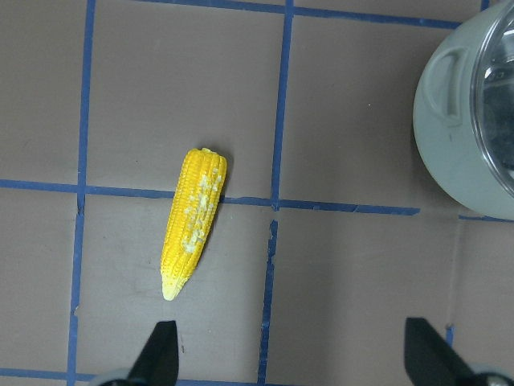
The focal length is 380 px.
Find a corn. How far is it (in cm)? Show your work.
Location: (204, 168)
Edges: (168, 299), (209, 150)
Span in the image = sqrt((209 - 168)**2 + (299 - 150)**2) = 155 px
True span ~ 18.9 cm
Depth = focal length * true span / span in the image = 380 * 18.9 / 155 = 46.3 cm
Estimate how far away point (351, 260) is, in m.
0.47
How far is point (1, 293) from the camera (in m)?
0.46
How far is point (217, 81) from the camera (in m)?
0.44
